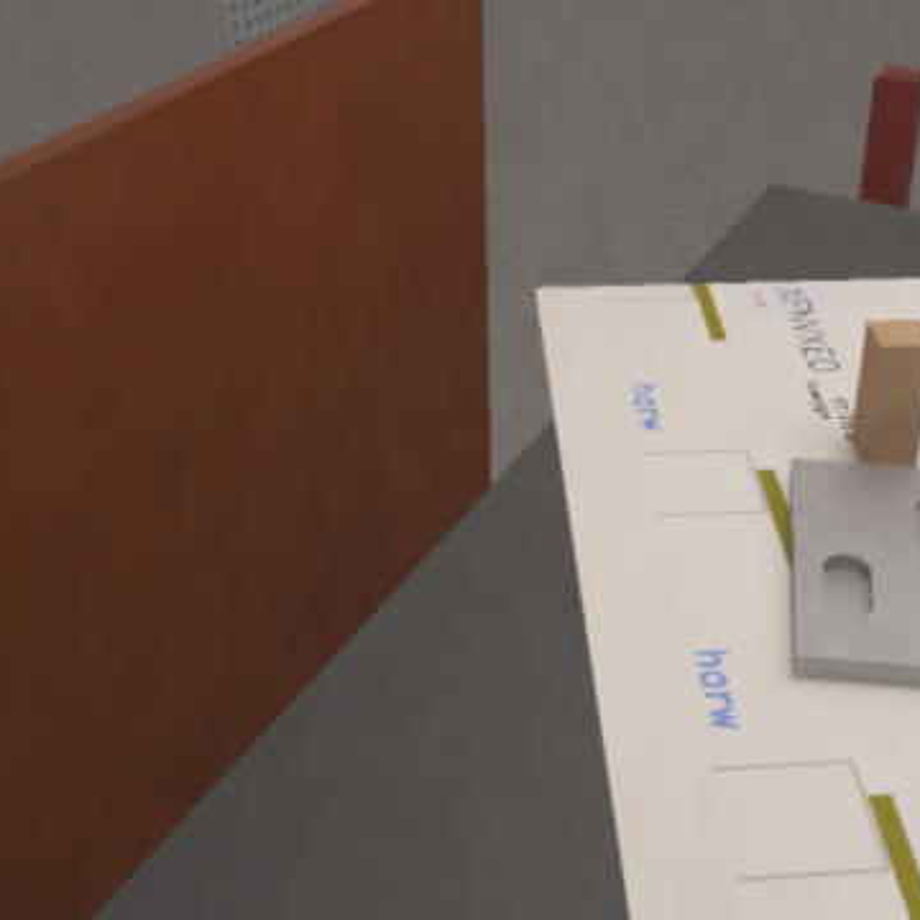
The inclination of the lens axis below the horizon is 33 deg.
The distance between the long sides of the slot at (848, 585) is 1.0 inches.
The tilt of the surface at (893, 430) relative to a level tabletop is 90 deg.
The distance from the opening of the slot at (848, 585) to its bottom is 0.3 inches.
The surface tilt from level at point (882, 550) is 0 deg.
